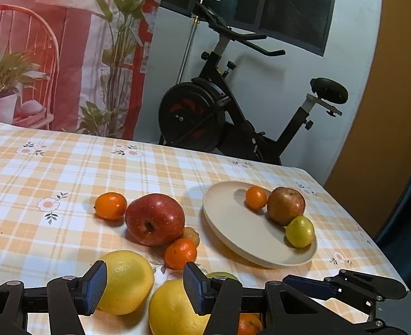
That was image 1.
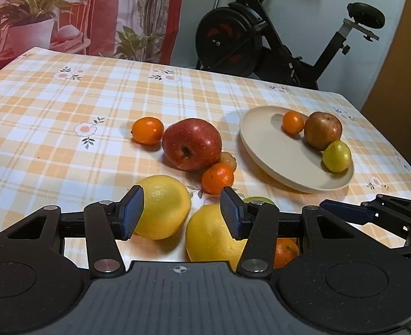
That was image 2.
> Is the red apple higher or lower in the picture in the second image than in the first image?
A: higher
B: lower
A
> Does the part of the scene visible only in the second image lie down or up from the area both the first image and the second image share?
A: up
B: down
B
